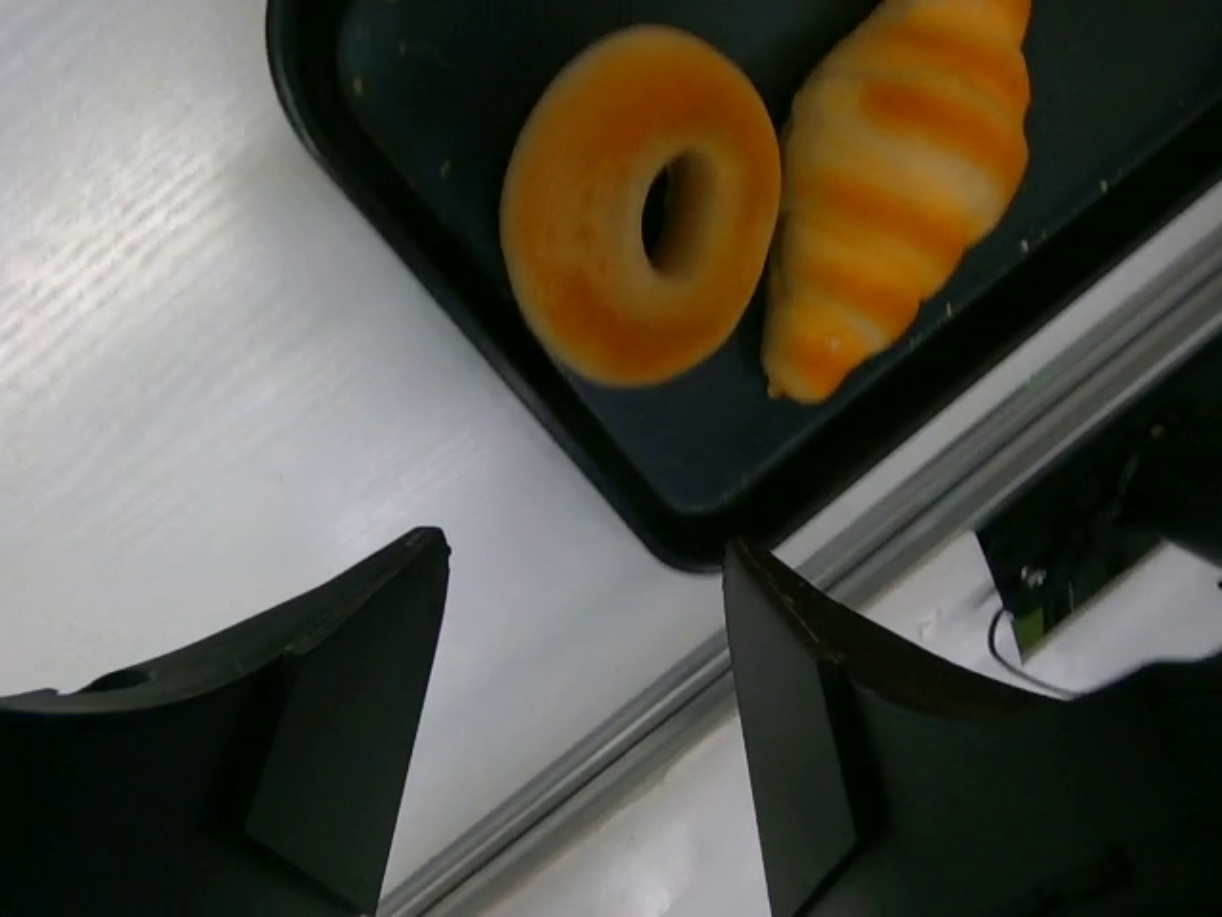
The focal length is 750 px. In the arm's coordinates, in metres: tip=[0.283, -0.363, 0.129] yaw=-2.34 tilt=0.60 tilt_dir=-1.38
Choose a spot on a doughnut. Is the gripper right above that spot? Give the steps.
Doughnut: at (652, 104)
Spot straight below the gripper: (469, 388)
Gap right in the picture ≈ 0.044 m
Gap up in the picture ≈ 0.084 m
Picture right, in the arm's axes = (cos(yaw), sin(yaw)) = (cos(-2.34), sin(-2.34)) = (-0.696, -0.718)
Picture up, in the arm's axes = (-sin(yaw), cos(yaw)) = (0.718, -0.696)
Move = gap right × picture right + gap up × picture up = 0.044 × (-0.696, -0.718) + 0.084 × (0.718, -0.696) = (0.030, -0.090) m
New position = tip + move = (0.283, -0.363) + (0.030, -0.090) = (0.313, -0.453) m
Length of the move = √(0.030² + (-0.090)²) = 0.095 m
Lined up (within 0.02 m)? 0.095 ≥ 0.02, so no
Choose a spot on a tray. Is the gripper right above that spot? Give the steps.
Tray: at (409, 96)
Spot straight below the gripper: (469, 388)
Gap right in the picture ≈ -0.013 m
Gap up in the picture ≈ 0.086 m
Picture right, in the arm's axes = (cos(yaw), sin(yaw)) = (cos(-2.34), sin(-2.34)) = (-0.696, -0.718)
Picture up, in the arm's axes = (-sin(yaw), cos(yaw)) = (0.718, -0.696)
Move = gap right × picture right + gap up × picture up = -0.013 × (-0.696, -0.718) + 0.086 × (0.718, -0.696) = (0.071, -0.051) m
New position = tip + move = (0.283, -0.363) + (0.071, -0.051) = (0.354, -0.414) m
Length of the move = √(0.071² + (-0.051)²) = 0.087 m
Lined up (within 0.02 m)? 0.087 ≥ 0.02, so no
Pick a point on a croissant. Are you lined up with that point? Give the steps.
Croissant: at (905, 144)
Spot straight below the gripper: (469, 388)
Gap right in the picture ≈ 0.124 m
Gap up in the picture ≈ 0.075 m
Picture right, in the arm's axes = (cos(yaw), sin(yaw)) = (cos(-2.34), sin(-2.34)) = (-0.696, -0.718)
Picture up, in the arm's axes = (-sin(yaw), cos(yaw)) = (0.718, -0.696)
Move = gap right × picture right + gap up × picture up = 0.124 × (-0.696, -0.718) + 0.075 × (0.718, -0.696) = (-0.032, -0.141) m
New position = tip + move = (0.283, -0.363) + (-0.032, -0.141) = (0.251, -0.504) m
Length of the move = √((-0.032)² + (-0.141)²) = 0.145 m
Lined up (within 0.02 m)? 0.145 ≥ 0.02, so no
